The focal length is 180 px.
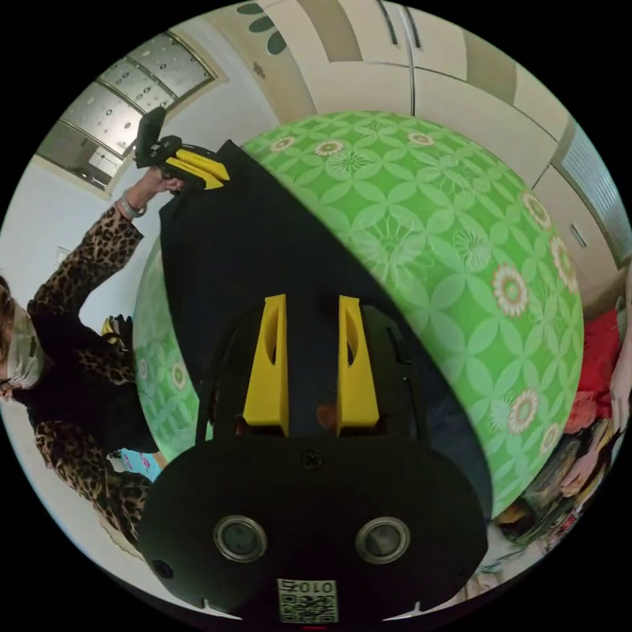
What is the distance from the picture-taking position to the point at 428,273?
0.204m

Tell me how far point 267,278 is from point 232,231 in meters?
0.127

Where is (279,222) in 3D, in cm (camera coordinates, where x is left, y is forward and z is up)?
(5.8, 25.7, 15.6)

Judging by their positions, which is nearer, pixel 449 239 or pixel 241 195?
pixel 449 239

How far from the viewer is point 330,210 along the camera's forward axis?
25.0 cm

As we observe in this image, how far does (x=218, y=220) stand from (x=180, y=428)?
445mm

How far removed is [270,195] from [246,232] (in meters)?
0.079

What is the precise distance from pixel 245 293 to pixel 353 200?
0.712ft

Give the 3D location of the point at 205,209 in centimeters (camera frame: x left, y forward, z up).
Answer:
(24.6, 31.6, 25.0)

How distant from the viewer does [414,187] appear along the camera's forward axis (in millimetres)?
218

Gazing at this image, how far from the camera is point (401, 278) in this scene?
213mm

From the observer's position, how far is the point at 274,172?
11.70 inches

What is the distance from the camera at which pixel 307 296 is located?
0.237m

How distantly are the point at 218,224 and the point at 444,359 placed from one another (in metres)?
0.426

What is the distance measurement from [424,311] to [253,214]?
30.2 centimetres

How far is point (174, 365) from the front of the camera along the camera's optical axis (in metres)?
0.312

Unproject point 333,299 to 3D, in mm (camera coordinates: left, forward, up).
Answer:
(-20, 228, 30)

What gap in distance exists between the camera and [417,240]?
0.212 metres

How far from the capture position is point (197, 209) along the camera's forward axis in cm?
32.5
